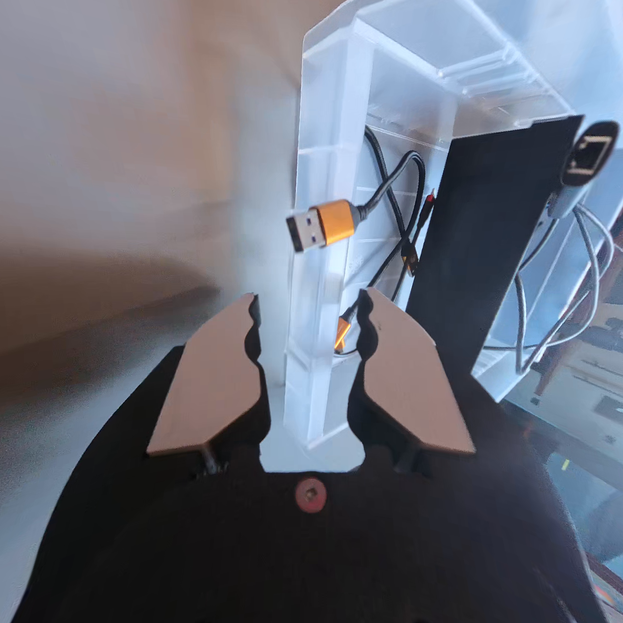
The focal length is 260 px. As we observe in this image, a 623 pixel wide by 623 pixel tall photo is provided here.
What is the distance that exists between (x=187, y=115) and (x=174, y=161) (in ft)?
0.062

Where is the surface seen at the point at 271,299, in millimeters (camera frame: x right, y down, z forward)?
(-26, -8, 170)

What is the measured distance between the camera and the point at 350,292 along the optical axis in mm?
209

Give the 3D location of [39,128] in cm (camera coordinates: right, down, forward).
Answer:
(-9.1, -6.1, 8.7)

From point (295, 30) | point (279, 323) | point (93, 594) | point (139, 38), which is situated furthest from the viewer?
point (279, 323)

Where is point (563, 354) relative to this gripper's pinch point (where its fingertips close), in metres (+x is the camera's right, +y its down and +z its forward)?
(1.416, 0.250, 1.324)

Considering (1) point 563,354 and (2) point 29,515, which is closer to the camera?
(2) point 29,515

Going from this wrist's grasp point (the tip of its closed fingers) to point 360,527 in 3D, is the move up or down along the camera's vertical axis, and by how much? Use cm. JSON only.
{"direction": "down", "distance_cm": 4.6}

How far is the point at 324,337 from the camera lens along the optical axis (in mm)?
135

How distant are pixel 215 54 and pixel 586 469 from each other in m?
6.804

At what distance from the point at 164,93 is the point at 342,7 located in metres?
0.071

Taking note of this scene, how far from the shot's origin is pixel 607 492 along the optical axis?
4.110 m

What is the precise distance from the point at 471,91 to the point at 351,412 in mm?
160

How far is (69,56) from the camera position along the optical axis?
0.085m

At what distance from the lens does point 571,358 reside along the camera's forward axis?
4125mm

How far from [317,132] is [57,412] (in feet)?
0.558

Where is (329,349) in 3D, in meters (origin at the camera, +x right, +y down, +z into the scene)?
(0.010, 0.020, 0.141)

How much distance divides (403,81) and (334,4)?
0.055m

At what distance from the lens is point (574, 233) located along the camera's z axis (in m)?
0.250

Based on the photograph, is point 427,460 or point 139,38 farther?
point 139,38

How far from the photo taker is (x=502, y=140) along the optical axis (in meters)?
0.172

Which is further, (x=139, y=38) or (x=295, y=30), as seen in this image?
(x=295, y=30)

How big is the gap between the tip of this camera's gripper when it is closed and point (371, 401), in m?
0.082

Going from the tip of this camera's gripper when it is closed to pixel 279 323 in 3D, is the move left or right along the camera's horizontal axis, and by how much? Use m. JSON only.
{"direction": "left", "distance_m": 0.022}

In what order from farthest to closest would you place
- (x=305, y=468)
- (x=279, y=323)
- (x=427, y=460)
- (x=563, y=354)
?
(x=563, y=354), (x=305, y=468), (x=279, y=323), (x=427, y=460)

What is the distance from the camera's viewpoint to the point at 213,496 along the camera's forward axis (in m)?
0.049

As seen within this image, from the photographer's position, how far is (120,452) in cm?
6.0
